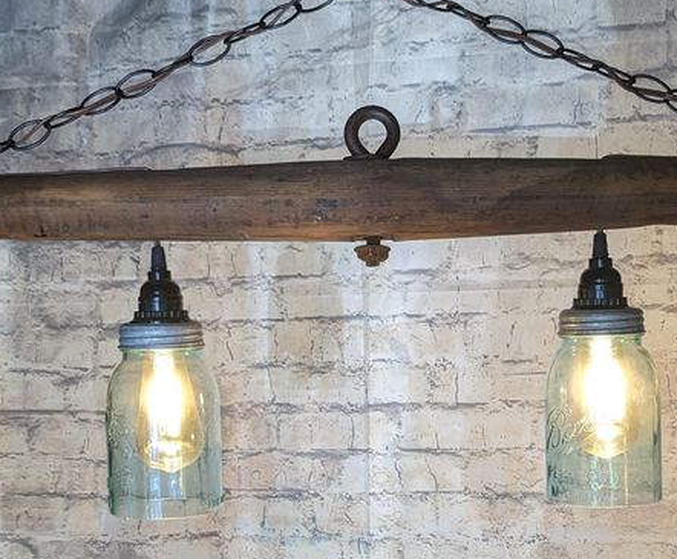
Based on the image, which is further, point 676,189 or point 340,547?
point 340,547

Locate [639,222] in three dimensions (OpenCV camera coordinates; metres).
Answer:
(0.29, -0.05, 0.98)

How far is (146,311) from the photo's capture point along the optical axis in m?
1.15

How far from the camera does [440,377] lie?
1.53m

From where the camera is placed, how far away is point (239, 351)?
158 centimetres

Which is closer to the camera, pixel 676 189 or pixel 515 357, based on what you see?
pixel 676 189

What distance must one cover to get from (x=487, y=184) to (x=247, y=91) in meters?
0.70

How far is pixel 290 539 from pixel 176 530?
6.9 inches

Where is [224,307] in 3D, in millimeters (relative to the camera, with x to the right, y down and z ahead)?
(-170, 41, 1588)

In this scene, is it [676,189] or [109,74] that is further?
[109,74]

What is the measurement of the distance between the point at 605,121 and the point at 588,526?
0.58 metres

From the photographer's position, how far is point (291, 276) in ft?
5.15

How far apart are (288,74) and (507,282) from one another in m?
0.45

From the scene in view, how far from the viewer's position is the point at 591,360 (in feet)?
3.68

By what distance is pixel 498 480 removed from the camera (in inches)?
59.5

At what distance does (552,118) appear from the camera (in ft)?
4.87

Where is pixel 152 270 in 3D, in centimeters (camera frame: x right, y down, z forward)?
(-20, -1, 117)

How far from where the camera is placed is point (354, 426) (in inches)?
61.1

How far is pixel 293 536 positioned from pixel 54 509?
1.22 feet

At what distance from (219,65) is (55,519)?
735mm

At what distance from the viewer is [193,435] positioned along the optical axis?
1192 mm
